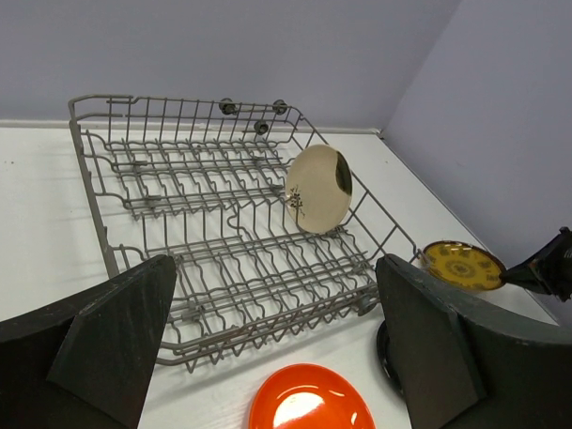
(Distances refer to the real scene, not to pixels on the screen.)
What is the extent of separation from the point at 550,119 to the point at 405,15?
1.234 feet

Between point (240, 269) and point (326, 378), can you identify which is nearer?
point (326, 378)

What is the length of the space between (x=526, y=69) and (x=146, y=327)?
90.2cm

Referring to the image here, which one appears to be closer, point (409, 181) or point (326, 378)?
point (326, 378)

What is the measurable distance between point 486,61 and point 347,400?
78.1 centimetres

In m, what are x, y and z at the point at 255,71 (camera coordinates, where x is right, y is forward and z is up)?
(-0.061, 0.746, 0.289)

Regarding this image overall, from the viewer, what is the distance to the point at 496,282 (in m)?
0.64

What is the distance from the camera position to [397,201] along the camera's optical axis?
817 millimetres

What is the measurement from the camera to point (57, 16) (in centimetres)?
53.4

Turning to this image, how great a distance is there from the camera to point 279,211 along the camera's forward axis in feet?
2.15

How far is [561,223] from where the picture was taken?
728 mm

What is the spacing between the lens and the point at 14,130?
1.923 ft

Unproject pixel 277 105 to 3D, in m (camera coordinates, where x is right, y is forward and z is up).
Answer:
(-0.017, 0.752, 0.222)

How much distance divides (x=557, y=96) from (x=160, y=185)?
771 mm

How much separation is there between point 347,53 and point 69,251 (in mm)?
676

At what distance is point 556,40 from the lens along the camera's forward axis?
27.81 inches

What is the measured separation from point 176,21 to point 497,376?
68.4 centimetres

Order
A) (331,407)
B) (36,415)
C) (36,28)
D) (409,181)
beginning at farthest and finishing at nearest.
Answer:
(409,181), (36,28), (331,407), (36,415)

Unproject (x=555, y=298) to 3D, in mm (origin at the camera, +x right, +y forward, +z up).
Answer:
(555, 739, -174)

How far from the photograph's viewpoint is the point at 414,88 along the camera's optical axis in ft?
3.22

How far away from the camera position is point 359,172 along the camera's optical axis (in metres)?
0.85

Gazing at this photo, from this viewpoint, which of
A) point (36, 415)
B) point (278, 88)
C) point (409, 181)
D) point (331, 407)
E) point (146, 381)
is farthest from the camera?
point (409, 181)

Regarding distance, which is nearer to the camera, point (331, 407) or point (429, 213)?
point (331, 407)
